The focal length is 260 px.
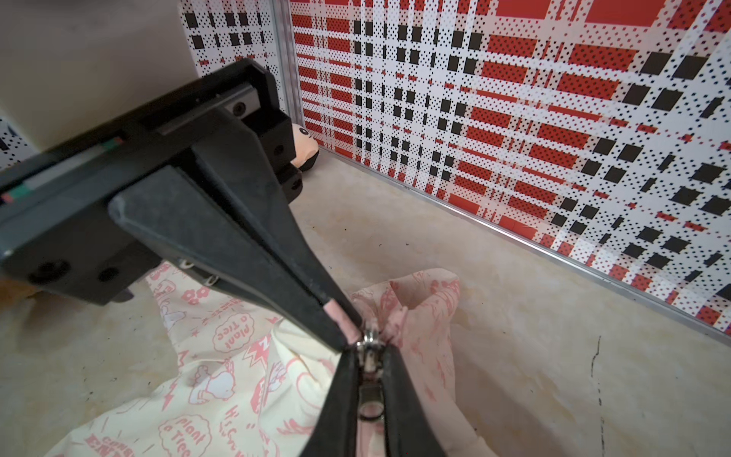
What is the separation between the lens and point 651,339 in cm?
35.0

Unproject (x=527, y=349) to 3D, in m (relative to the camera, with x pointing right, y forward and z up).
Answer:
(0.207, 0.331, -0.150)

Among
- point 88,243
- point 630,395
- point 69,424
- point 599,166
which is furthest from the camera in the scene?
point 599,166

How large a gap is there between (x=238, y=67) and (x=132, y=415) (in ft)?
1.07

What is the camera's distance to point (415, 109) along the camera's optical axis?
52.9 centimetres

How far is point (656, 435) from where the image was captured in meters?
0.27

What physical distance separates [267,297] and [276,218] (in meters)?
0.03

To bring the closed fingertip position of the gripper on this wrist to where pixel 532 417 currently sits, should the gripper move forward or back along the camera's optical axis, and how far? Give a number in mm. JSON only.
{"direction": "forward", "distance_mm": 178}

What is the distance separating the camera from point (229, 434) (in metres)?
0.24

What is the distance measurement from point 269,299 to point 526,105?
1.567 ft

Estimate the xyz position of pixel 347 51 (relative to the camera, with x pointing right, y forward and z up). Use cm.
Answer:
(-4.2, 56.0, 35.4)

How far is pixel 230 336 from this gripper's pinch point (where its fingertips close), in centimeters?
28.5

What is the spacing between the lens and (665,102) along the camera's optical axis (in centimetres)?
31.9

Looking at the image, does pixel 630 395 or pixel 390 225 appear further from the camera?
pixel 390 225

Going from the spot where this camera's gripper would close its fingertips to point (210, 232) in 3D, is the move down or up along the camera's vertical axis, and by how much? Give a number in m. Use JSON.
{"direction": "up", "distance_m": 0.048}

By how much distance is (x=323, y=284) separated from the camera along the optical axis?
0.10 meters

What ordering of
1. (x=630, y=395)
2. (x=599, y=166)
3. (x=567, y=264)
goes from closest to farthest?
1. (x=630, y=395)
2. (x=599, y=166)
3. (x=567, y=264)

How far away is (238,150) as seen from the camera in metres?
0.09

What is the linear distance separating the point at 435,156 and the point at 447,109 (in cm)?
9.3

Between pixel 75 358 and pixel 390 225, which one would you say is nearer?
pixel 75 358

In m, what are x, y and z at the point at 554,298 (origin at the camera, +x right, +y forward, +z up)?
(0.289, 0.394, -0.105)

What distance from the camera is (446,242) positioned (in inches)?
19.05

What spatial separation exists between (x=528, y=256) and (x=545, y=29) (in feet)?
1.07

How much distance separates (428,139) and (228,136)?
50.4 centimetres

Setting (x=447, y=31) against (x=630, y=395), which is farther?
(x=447, y=31)

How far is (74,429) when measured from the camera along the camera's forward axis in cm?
24.9

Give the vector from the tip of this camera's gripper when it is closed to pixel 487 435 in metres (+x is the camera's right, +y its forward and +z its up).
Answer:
(0.121, 0.164, -0.148)
